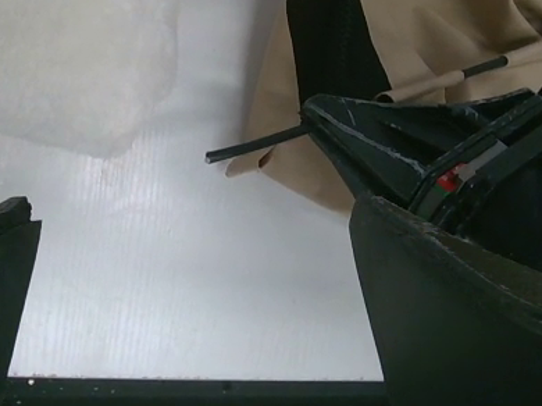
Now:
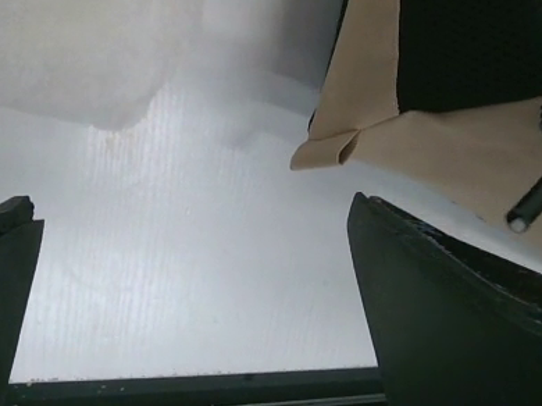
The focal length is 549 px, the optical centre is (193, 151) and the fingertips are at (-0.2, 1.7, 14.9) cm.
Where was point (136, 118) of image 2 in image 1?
[123, 149]
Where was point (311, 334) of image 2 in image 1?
[283, 346]
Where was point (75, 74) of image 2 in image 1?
[73, 112]
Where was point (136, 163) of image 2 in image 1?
[127, 189]
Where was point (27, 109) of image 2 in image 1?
[35, 138]
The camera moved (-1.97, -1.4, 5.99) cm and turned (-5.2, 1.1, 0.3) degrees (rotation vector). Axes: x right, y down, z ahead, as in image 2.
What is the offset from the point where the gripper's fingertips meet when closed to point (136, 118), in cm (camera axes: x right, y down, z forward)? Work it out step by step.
Match in image 1: (123, 149)
Lens distortion: small
Corrected for the turn = (123, 149) rotated by (5.2, -1.1, -0.3) degrees = (112, 99)
Parallax in x = 112 − 136 = -24 px
Pixels from centre = 112 − 193 = -81 px
Depth = (focal length × move right − pixels from centre × move ahead) / parallax = (549 × (-1.97) − (-81) × 5.99) / (-24) = (-1081.53 − (-485.19)) / (-24) = -596.34 / (-24) = 24.8 cm
Right of the camera = (x − centre x) × depth / focal length = (136 − 193) × 24.8 / 549 = -2.6 cm
Down from the camera = (y − centre y) × depth / focal length = (118 − 151) × 24.8 / 549 = -1.5 cm
Offset = (right, down, depth) − fingertips = (-2.6, -1.5, 24.8) − (-0.2, 1.7, 14.9) = (-2.4, -3.2, 9.9) cm
If I closed now, would that point be between the fingertips? no
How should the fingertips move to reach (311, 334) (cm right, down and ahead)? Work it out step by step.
Match in image 1: (283, 346)
Lens distortion: small
Corrected for the turn = (283, 346) rotated by (5.2, -1.1, -0.3) degrees = (271, 291)
Parallax in y = 291 − 334 = -43 px
Pixels from centre = 291 − 151 = 140 px
Depth = (focal length × move down − pixels from centre × move ahead) / parallax = (549 × (-1.4) − 140 × 5.99) / (-43) = (-768.6 − 838.6) / (-43) = -1607.2 / (-43) = 37.4 cm
Right of the camera = (x − centre x) × depth / focal length = (311 − 193) × 37.4 / 549 = 8.0 cm
Down from the camera = (y − centre y) × depth / focal length = (334 − 151) × 37.4 / 549 = 12.5 cm
Offset = (right, down, depth) − fingertips = (8.0, 12.5, 37.4) − (-0.2, 1.7, 14.9) = (8.2, 10.8, 22.5) cm
If I closed now, would that point be between the fingertips? no
